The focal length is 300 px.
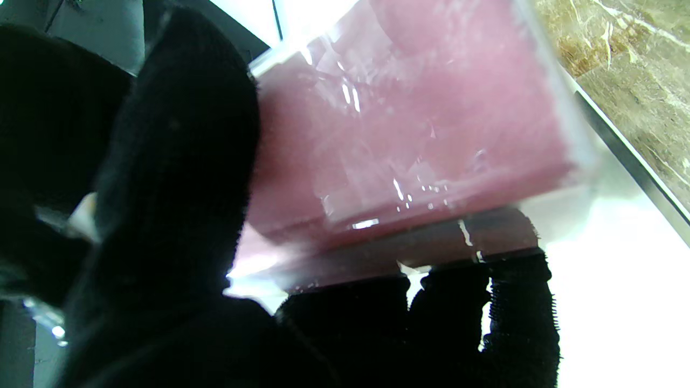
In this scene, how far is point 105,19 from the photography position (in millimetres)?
2312

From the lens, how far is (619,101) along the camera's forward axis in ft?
1.160

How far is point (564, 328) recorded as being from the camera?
1.471ft

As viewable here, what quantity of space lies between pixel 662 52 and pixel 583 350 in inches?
15.86

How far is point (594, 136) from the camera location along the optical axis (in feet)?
1.601

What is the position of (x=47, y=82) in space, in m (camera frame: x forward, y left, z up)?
(0.123, 0.129, 0.050)

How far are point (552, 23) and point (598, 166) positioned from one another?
23.9 centimetres

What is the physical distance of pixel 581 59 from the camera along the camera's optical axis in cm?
38.4

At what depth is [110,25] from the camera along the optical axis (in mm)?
2300

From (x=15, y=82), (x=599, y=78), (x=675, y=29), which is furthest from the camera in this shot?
(x=599, y=78)

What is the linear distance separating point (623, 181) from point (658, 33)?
0.303m

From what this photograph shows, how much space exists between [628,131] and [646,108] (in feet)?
0.263

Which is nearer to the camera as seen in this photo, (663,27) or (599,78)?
(663,27)

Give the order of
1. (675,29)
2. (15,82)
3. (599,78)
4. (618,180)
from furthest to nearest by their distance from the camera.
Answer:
(618,180), (599,78), (675,29), (15,82)

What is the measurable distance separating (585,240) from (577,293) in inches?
3.32

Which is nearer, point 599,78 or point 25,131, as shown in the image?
point 25,131

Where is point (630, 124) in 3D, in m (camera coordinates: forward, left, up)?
(0.358, -0.348, 0.092)

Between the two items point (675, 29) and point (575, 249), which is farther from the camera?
point (575, 249)

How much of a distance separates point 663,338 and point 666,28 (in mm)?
399

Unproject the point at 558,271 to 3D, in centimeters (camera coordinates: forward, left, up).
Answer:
(47.3, -33.8, -11.7)

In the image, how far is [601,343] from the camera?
419 mm

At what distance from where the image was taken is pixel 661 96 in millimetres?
271

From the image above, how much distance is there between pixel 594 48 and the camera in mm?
337
